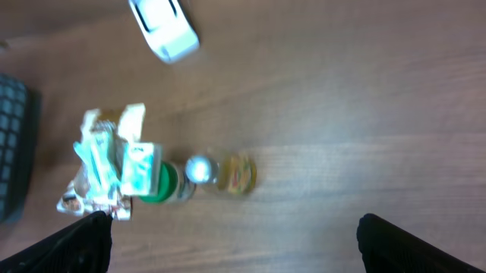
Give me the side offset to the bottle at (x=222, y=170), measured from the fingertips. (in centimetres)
It comes to 2.3 centimetres to the left.
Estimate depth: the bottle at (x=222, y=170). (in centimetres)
I'd say 29.1 centimetres.
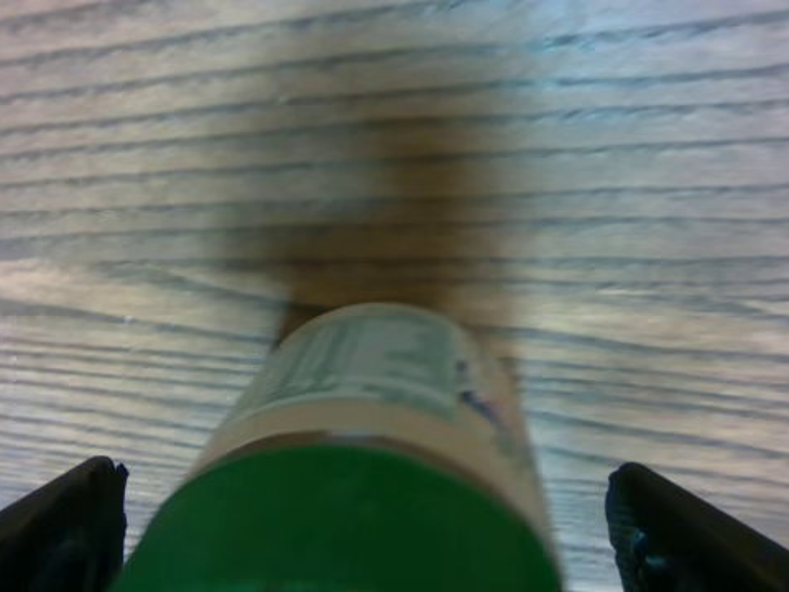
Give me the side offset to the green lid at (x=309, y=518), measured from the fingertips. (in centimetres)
It comes to 0.8 centimetres to the left.
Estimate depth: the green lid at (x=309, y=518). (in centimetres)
I'd say 6.0 centimetres.
